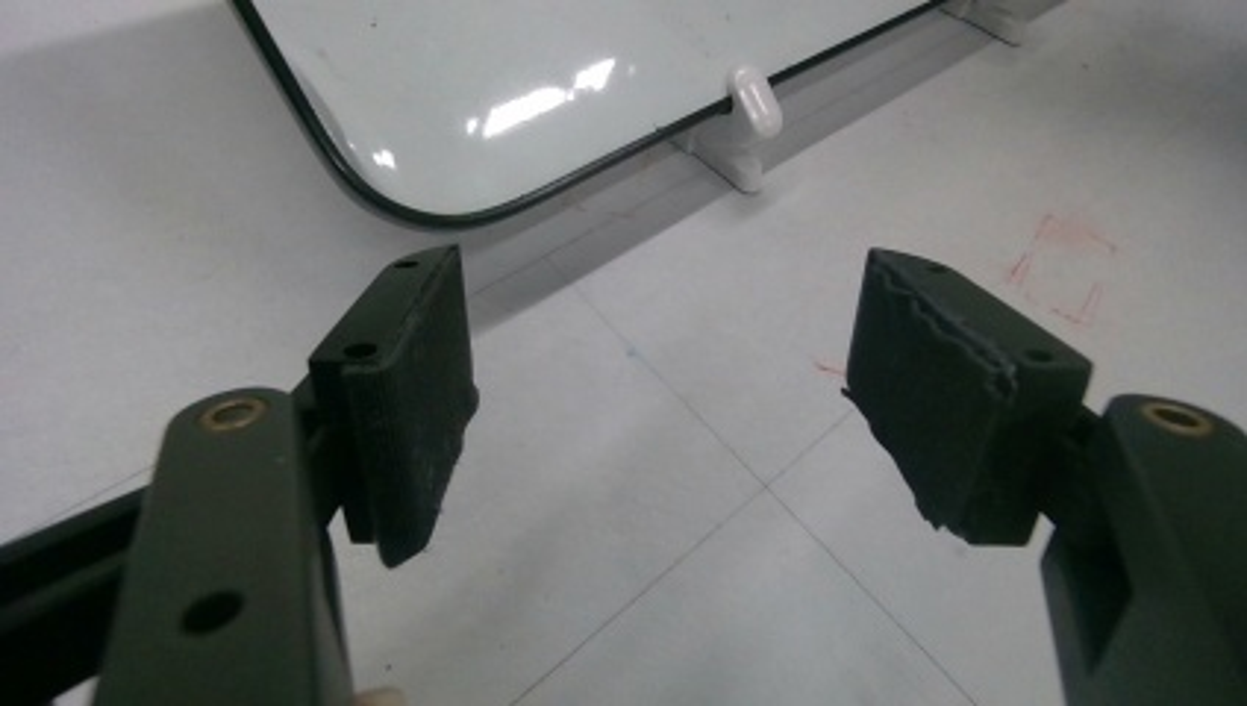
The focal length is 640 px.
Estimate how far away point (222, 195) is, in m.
0.20
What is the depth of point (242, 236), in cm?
18.8
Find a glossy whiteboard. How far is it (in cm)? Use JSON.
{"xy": [469, 98], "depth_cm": 15.5}
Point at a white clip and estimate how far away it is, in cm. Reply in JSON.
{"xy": [724, 139], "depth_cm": 20.4}
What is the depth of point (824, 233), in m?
0.21
